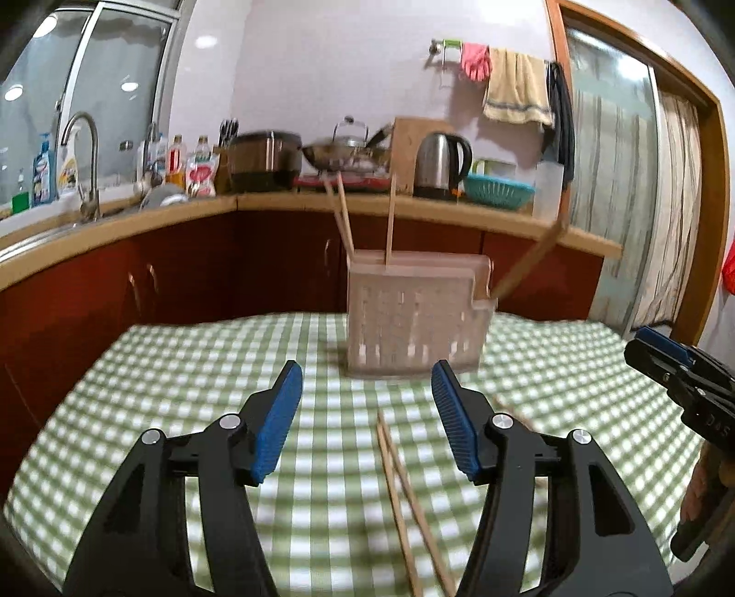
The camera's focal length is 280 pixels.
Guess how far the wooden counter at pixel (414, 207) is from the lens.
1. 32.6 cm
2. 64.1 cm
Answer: 2.
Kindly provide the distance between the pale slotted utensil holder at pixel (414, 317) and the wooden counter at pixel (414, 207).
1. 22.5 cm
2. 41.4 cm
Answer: 2.
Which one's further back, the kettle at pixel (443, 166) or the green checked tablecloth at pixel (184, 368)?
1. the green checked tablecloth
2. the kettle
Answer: 2.
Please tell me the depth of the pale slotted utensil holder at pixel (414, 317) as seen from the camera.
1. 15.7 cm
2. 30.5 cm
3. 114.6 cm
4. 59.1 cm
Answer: 2.
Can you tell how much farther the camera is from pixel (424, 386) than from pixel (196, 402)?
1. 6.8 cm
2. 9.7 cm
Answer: 1.
